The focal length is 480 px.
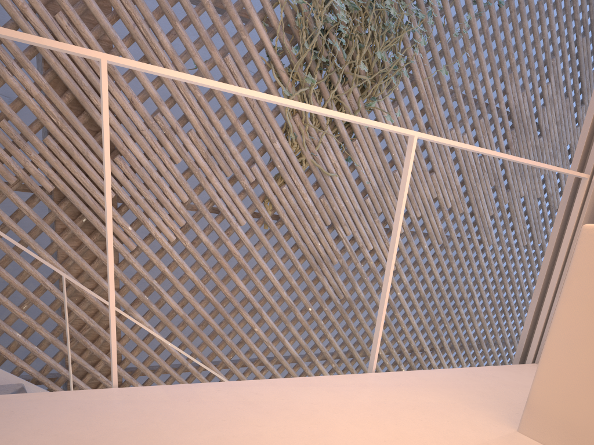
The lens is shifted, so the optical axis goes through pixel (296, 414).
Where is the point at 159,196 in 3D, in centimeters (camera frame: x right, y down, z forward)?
(-58, -92, 202)

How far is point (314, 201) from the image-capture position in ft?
8.02

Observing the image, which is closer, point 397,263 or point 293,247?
point 293,247

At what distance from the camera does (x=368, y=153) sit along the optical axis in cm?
251

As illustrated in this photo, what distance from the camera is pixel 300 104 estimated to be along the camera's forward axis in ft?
2.62

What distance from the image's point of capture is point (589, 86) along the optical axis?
3.30 metres

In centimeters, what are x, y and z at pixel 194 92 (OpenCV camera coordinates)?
(-42, -131, 195)

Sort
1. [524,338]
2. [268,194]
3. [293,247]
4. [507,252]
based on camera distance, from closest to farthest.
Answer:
[524,338]
[268,194]
[293,247]
[507,252]

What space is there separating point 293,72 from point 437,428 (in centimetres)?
213

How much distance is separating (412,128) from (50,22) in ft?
5.86

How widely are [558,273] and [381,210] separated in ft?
5.38

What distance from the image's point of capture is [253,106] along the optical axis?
2.10 meters

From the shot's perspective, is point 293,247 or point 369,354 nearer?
point 293,247

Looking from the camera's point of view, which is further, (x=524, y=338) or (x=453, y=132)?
(x=453, y=132)

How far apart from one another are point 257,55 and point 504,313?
263 cm

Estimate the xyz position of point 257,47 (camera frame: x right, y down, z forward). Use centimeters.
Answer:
(-17, -159, 207)

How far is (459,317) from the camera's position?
521 centimetres

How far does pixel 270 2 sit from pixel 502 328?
108 inches

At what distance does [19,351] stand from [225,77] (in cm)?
233

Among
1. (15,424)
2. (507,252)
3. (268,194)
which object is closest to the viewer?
(15,424)

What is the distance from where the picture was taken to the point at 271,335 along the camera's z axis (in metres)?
4.22

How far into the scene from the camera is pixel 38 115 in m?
1.70

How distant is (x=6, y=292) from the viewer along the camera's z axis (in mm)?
1890
